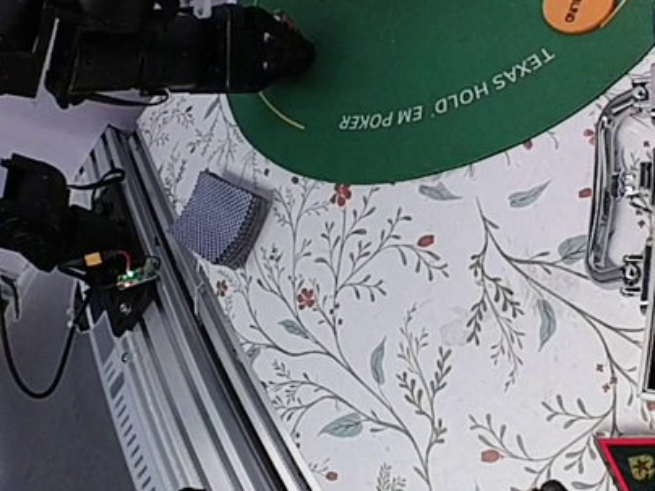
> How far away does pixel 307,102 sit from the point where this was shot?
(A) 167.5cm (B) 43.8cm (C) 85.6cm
(B) 43.8cm
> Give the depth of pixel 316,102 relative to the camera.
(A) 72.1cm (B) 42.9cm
(B) 42.9cm
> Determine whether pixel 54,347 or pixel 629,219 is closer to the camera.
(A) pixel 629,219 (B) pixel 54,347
(A) pixel 629,219
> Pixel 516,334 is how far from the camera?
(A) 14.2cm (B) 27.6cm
(B) 27.6cm
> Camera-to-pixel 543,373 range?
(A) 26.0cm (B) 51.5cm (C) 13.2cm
(A) 26.0cm
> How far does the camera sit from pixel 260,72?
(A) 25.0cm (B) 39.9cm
(B) 39.9cm
